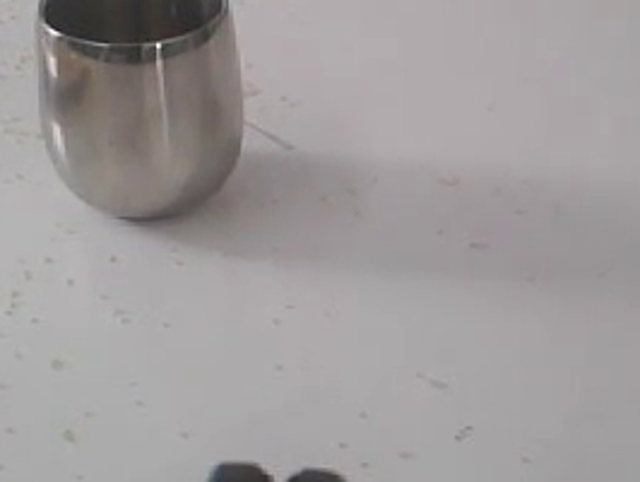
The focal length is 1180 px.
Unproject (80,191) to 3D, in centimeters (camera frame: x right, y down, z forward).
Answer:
(-9.0, -1.9, 44.2)

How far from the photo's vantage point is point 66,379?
385mm

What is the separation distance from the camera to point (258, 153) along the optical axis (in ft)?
1.646

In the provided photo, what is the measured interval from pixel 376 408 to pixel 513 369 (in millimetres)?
49

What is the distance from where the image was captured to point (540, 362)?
1.299 feet

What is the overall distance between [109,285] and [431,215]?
12.9 centimetres

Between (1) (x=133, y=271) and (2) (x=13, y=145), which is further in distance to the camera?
(2) (x=13, y=145)

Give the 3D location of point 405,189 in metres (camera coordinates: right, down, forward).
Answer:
(0.035, -0.021, 0.481)

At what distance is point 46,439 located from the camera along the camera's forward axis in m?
0.363

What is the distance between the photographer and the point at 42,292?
0.422 metres

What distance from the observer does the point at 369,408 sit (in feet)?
1.236

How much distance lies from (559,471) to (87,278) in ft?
0.592

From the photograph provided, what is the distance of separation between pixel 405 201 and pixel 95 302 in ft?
0.433

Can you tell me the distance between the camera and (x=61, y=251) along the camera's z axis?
1.450ft

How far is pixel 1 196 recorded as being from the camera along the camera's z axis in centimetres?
47.0

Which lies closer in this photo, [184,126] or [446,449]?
[446,449]

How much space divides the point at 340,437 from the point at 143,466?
0.061m

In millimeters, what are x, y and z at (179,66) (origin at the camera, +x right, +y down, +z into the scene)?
(-50, -62, 419)

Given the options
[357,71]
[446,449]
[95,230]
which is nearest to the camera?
[446,449]

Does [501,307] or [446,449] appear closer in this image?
[446,449]

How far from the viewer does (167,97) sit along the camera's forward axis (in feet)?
1.382

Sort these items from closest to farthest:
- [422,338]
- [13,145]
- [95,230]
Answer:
[422,338] → [95,230] → [13,145]

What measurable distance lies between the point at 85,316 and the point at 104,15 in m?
0.127
